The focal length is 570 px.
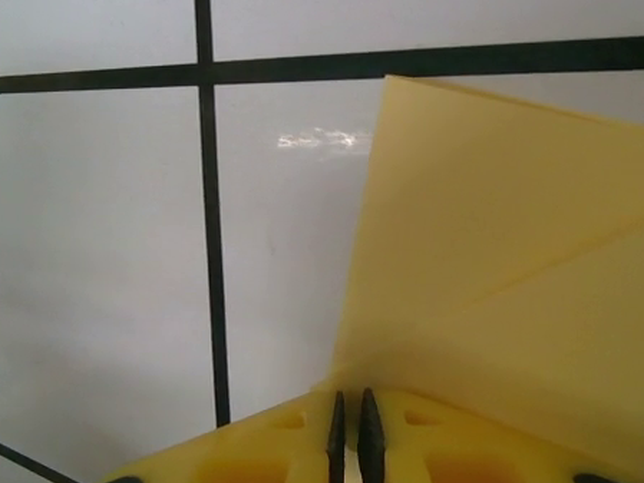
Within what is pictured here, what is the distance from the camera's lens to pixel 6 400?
0.524 ft

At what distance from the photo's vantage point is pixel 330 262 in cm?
9.4

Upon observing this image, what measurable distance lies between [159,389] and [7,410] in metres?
0.07

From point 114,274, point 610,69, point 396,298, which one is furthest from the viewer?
point 114,274

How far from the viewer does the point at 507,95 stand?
7.3cm

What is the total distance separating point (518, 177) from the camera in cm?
7.2

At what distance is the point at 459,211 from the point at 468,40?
2.3 cm

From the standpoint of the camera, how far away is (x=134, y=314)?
123 millimetres

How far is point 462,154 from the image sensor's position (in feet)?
0.25

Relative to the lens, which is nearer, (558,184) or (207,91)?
(558,184)

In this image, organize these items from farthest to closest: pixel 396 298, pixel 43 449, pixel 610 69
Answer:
pixel 43 449
pixel 396 298
pixel 610 69

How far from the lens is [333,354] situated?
0.10 metres

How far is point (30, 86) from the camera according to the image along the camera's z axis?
12.7 cm

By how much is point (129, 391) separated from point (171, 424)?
13 millimetres

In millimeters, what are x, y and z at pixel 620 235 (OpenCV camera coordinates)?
(36, -1, 67)

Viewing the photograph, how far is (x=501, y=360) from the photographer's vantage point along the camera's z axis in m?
0.08

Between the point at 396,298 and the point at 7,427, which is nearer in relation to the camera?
the point at 396,298

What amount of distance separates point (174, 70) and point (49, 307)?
0.233ft

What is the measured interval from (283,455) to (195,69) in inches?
2.63

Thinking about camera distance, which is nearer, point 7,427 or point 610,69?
point 610,69

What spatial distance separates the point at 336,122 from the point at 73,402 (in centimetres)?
10.1

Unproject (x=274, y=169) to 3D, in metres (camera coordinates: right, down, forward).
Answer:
(-0.008, -0.012, 0.096)

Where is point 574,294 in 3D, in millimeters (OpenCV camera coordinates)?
(32, 7, 70)
